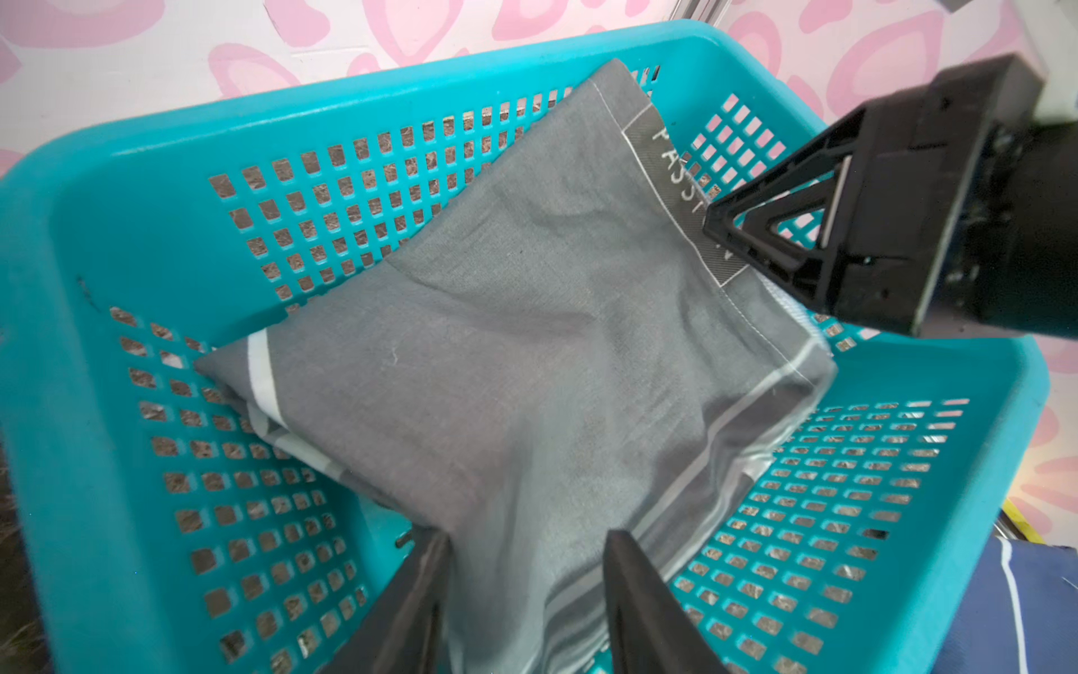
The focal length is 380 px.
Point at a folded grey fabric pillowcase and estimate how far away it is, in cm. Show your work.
Position in the image: (525, 350)
Opposite edges: (420, 230), (673, 575)
Span in pixels = √((673 − 420)² + (575 − 230)²) = 428 px
Physical span ≈ 19.9 cm
Distance from the camera = focal length × physical span ÷ span in pixels = 380 × 19.9 ÷ 428 = 17.7 cm
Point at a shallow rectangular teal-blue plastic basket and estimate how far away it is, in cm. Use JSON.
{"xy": [86, 244], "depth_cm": 11.5}
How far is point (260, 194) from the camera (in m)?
0.147
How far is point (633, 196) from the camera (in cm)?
21.8
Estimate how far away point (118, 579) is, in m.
0.082
